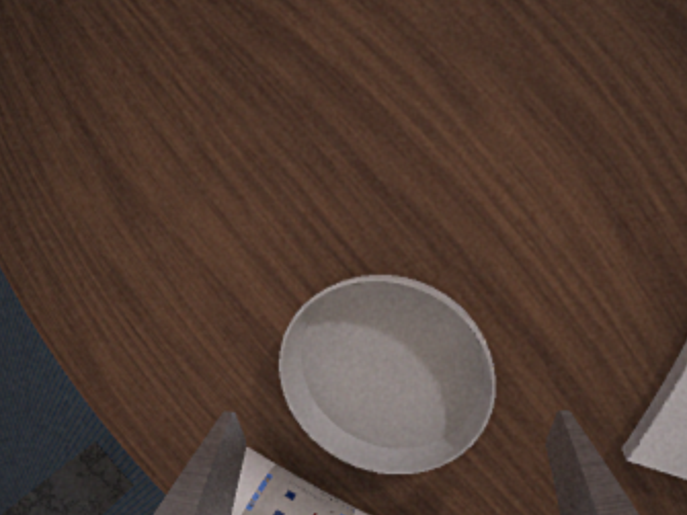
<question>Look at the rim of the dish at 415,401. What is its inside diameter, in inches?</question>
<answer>3</answer>
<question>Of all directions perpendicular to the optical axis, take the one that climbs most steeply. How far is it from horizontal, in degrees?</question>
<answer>21</answer>
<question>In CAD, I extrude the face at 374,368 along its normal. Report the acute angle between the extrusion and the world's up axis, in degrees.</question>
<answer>0</answer>
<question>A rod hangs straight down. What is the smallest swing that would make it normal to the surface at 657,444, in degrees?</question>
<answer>0</answer>
